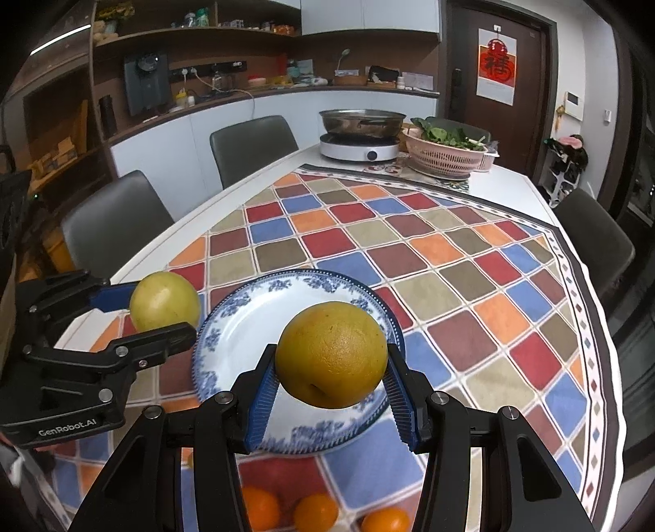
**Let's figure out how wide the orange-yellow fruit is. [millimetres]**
45

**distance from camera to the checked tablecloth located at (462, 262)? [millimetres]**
347

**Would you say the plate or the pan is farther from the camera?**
pan

